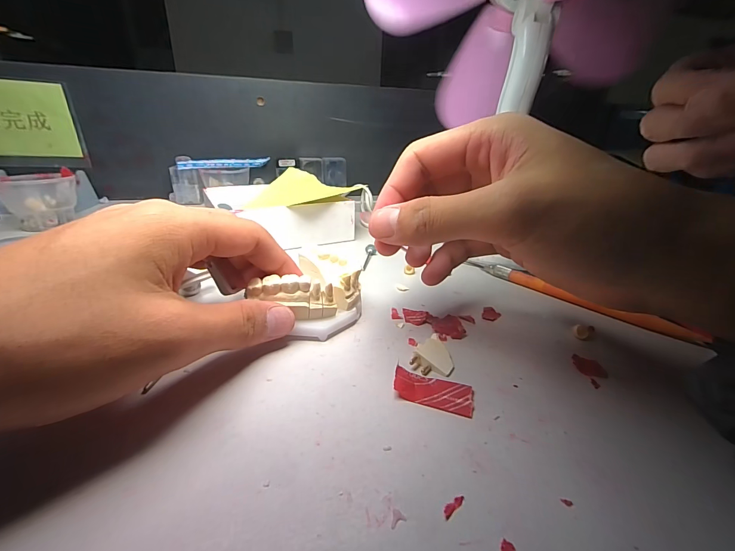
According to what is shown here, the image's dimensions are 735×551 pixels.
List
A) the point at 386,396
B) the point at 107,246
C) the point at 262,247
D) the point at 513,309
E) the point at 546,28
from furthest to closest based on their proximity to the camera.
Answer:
the point at 546,28, the point at 513,309, the point at 262,247, the point at 386,396, the point at 107,246

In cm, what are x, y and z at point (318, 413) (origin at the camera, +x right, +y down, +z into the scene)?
(-1.9, 5.5, 13.8)

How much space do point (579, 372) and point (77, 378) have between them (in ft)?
0.65

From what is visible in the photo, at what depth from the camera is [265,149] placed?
49.8 cm

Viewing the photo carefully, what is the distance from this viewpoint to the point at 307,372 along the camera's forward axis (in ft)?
0.53

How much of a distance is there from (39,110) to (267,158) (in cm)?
26.8

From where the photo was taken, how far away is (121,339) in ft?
0.35

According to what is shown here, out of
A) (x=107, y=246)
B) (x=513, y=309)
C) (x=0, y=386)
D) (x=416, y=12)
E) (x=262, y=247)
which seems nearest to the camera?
(x=0, y=386)

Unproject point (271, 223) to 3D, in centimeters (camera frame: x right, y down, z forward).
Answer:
(-8.2, -4.4, 29.4)

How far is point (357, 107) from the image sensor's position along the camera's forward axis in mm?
511

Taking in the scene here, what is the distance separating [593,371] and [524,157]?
0.11 metres

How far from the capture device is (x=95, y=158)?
0.46m

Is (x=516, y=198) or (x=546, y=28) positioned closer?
(x=516, y=198)

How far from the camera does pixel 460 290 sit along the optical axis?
0.818ft

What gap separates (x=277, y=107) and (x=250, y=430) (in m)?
0.46

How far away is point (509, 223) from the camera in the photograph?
13.0 cm

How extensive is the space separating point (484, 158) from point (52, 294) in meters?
0.17

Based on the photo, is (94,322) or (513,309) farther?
(513,309)

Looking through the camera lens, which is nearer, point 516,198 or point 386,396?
point 516,198

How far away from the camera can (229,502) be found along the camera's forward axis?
10.6 cm

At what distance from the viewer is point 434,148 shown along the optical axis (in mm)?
167

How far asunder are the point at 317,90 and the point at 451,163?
15.61 inches

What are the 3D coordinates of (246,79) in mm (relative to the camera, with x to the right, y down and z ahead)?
(-159, -257, 454)
